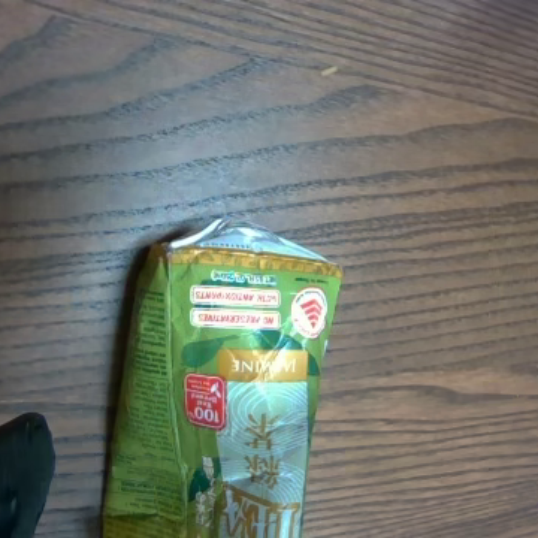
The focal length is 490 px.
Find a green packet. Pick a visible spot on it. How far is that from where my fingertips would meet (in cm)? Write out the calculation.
Where the fingertips would meet: pixel (295, 442), depth ≈ 9.5 cm
Green packet: pixel (235, 301), depth ≈ 13.1 cm
Ahead = object depth − fingertip depth = 13.1 − 9.5 = 3.6 cm
Right of the fingertips ≈ -1.6 cm
Down from the fingertips ≈ -2.5 cm
Straight-line distance = √(ahead² + right² + down²) = √(3.6² + (-1.6)² + (-2.5)²) = 4.7 cm
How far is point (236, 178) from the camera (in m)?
0.18
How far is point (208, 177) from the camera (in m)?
0.17
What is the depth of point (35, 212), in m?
0.15
